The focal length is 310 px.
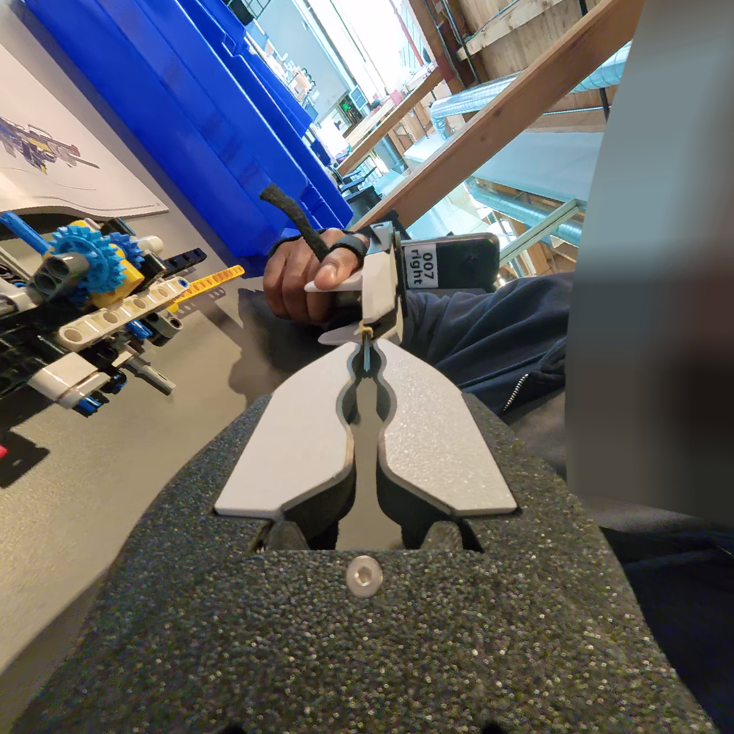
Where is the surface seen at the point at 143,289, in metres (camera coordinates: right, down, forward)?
(-0.097, -0.034, 0.134)

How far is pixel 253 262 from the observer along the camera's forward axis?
0.33 m

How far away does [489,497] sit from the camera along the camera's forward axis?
6.6 centimetres

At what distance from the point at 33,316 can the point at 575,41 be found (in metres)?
2.14

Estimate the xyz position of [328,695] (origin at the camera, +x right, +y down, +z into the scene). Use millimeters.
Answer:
(-5, 41, 39)

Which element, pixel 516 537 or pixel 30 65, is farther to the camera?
pixel 30 65

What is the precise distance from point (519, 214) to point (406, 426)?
16.661 ft

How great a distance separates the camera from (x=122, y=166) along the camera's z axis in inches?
9.26

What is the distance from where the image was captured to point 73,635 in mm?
91

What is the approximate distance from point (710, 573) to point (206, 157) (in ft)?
1.55

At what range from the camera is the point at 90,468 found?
117 mm

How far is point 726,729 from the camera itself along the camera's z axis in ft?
0.51

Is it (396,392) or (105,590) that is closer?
(105,590)

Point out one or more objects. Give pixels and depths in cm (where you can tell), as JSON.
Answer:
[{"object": "thin black axle", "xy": [367, 349]}, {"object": "part-built model", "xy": [91, 314], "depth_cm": 10.9}, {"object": "instruction booklet", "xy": [59, 171], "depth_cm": 18.1}, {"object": "yellow beam", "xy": [214, 280], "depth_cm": 21.2}]

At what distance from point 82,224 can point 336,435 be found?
11.5 centimetres

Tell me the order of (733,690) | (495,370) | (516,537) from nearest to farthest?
1. (516,537)
2. (733,690)
3. (495,370)

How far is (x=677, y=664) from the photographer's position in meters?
0.17

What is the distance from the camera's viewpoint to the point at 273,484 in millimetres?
68
